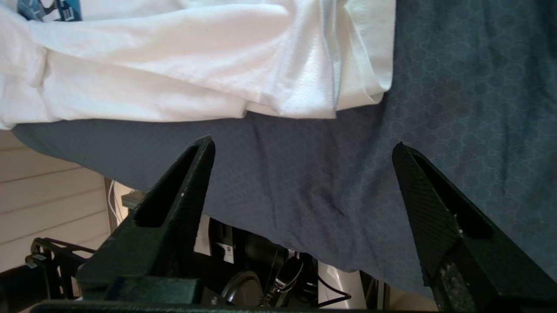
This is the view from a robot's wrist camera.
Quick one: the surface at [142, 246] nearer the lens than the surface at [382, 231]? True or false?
true
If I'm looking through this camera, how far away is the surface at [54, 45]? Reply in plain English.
Depth: 326 millimetres.
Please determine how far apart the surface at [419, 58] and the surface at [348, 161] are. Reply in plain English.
Best guess: 78 millimetres.
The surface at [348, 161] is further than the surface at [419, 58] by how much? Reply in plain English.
By about 44 millimetres.
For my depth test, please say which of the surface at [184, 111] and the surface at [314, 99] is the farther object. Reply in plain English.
The surface at [184, 111] is deeper.
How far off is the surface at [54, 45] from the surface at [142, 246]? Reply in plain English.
Roughly 383 millimetres in a straight line.
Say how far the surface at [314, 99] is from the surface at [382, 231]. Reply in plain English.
Around 115 millimetres.
